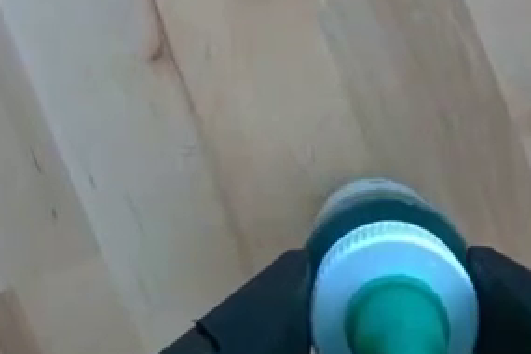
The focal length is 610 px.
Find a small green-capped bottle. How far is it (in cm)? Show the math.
Location: (390, 310)
Edge pixels: (314, 298), (474, 291)
Size in the image = sqrt((474 - 314)^2 + (298 - 291)^2) = 160 px
Real size ≈ 2.5 cm
Distance from the camera = focal length * real size / size in the image = 610 * 2.5 / 160 = 9.5 cm
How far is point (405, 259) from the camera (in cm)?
9.4
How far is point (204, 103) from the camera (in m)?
0.19
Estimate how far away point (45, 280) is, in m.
0.19
